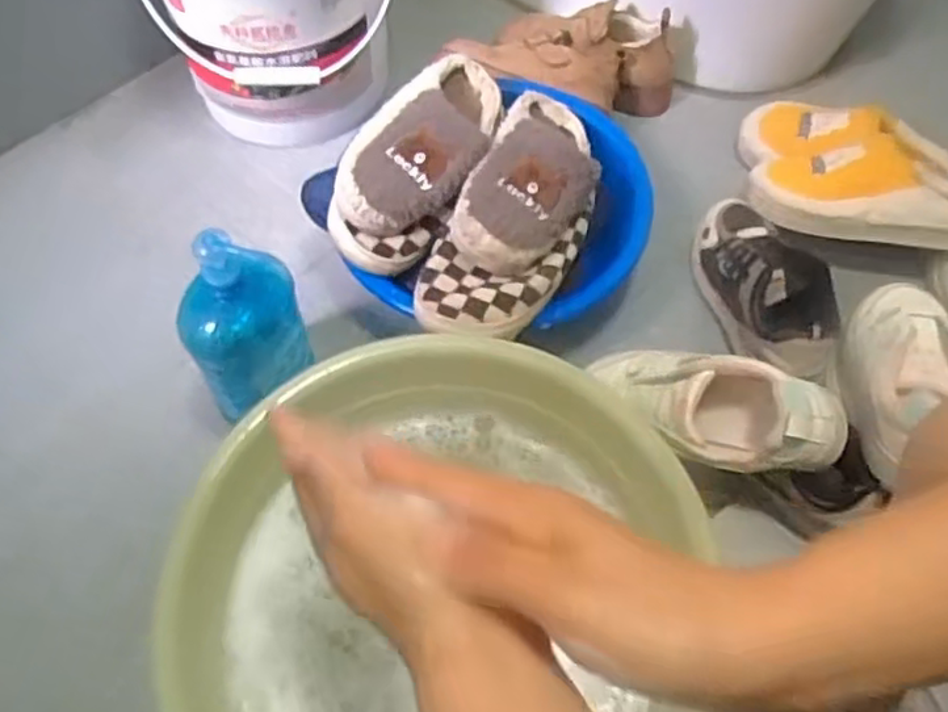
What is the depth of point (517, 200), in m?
0.773
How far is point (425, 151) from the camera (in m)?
0.813
